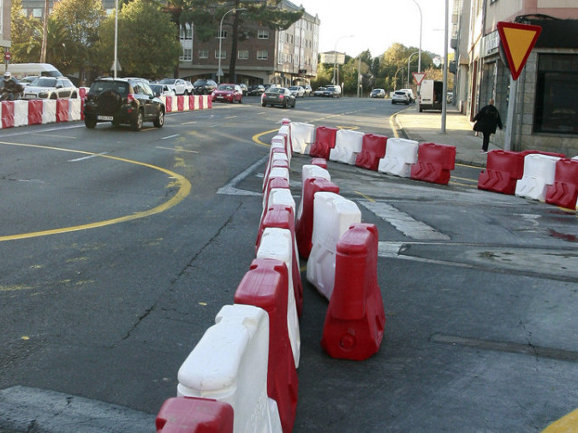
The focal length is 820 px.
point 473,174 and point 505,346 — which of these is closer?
point 505,346

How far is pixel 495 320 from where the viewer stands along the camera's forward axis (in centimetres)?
705

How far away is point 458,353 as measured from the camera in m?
6.16

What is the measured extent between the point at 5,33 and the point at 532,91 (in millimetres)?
53165

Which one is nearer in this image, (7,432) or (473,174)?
(7,432)

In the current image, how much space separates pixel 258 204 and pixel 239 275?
186 inches

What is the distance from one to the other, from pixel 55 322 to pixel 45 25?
211ft

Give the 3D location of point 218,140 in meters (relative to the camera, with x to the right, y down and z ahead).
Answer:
(-2.14, -2.31, 24.99)

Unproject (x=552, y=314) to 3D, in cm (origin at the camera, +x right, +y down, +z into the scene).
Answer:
(230, 85, 729)

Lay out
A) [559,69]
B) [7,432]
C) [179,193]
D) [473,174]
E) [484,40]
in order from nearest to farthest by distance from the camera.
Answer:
[7,432] → [179,193] → [473,174] → [559,69] → [484,40]

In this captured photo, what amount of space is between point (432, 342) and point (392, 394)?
1199 millimetres

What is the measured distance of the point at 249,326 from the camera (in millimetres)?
3876

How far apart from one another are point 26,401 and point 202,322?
1977 mm

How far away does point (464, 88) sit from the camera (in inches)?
2476

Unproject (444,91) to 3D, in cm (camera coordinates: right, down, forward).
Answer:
(608, -490, 3249)

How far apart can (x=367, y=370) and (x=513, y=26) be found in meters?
12.4

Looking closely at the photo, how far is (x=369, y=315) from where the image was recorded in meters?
6.05

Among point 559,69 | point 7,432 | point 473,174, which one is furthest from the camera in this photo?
point 559,69

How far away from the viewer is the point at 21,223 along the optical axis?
1007cm

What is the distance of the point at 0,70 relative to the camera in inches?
2507

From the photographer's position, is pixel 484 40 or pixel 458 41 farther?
pixel 458 41

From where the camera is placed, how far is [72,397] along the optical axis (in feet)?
15.8

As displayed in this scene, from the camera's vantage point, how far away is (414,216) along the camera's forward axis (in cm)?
1245
